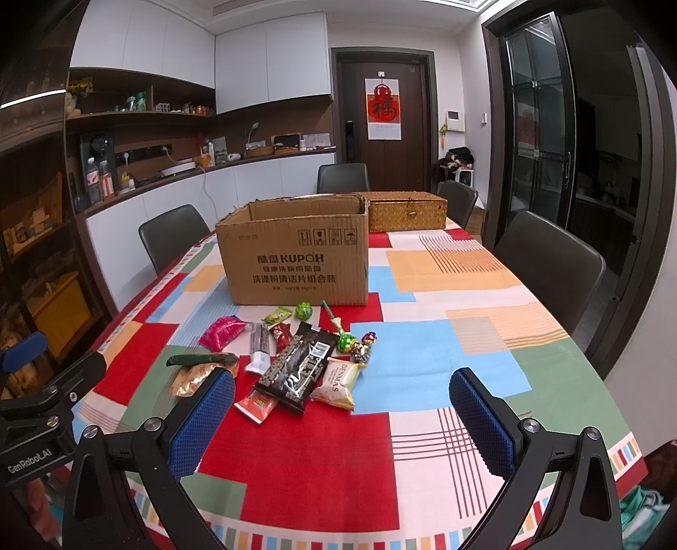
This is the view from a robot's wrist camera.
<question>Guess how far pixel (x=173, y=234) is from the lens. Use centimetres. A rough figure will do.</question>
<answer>93 centimetres from the camera.</answer>
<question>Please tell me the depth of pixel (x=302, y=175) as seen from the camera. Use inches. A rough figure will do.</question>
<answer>About 80 inches.</answer>
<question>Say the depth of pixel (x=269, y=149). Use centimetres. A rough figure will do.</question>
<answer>About 201 centimetres from the camera.</answer>
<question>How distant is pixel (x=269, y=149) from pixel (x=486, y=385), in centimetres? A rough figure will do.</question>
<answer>roughly 237 centimetres</answer>
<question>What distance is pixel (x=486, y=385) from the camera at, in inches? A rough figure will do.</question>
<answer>About 10 inches.</answer>
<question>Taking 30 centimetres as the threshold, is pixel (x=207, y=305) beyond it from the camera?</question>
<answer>yes</answer>
